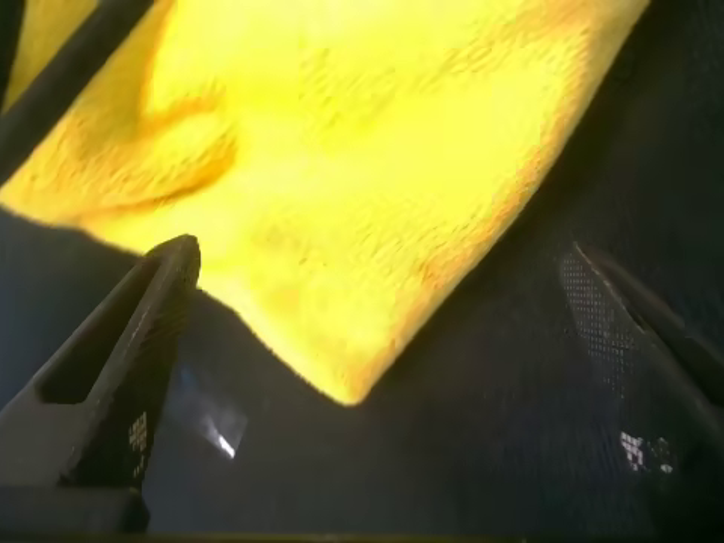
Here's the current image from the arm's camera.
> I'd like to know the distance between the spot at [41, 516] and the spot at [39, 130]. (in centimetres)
About 11.2 centimetres apart.
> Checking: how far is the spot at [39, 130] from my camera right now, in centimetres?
12.9 centimetres, roughly.
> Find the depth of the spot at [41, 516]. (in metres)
0.055 metres from the camera.
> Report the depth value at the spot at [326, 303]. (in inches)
Looks like 6.1 inches.
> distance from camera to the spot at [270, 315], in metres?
It's roughly 0.159 metres from the lens.
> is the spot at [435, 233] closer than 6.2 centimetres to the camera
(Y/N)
N
